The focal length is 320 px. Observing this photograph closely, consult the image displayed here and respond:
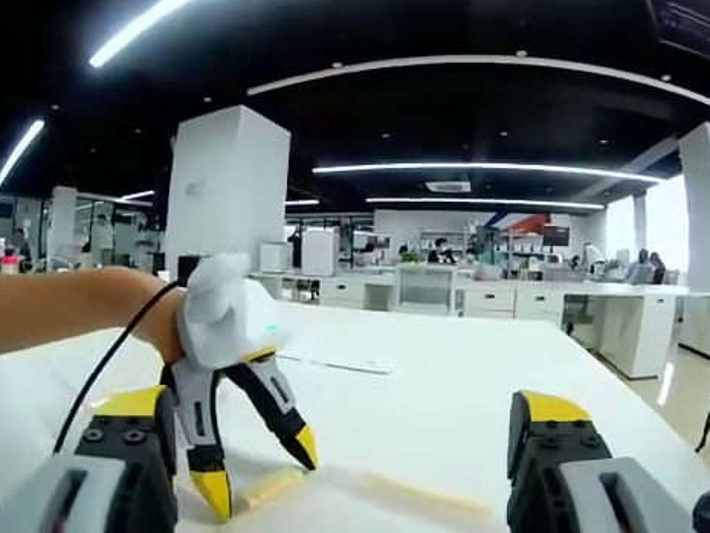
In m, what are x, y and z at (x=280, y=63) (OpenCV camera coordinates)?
(-0.689, -1.920, 2.556)

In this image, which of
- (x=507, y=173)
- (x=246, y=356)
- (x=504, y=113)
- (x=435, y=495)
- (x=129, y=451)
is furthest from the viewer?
(x=507, y=173)

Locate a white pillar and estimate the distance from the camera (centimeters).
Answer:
(225, 190), 311.9 centimeters

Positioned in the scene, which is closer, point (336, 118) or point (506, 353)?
point (506, 353)

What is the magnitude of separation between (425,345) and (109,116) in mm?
4578

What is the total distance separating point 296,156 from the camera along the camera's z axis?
5027 millimetres

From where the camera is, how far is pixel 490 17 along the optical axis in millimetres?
1742

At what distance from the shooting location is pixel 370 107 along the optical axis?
3417mm

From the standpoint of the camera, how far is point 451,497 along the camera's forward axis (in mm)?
211

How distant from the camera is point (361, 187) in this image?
5.670m

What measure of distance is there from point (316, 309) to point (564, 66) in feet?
9.215

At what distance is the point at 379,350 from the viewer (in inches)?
27.55

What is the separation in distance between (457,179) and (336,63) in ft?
10.662

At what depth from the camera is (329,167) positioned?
5430 mm

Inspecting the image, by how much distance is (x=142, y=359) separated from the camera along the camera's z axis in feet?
1.610

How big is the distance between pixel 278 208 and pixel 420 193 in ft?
8.176

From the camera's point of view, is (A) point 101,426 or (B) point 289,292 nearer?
(A) point 101,426

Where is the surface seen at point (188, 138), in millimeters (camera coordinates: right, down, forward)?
(-2033, -1573, 3359)
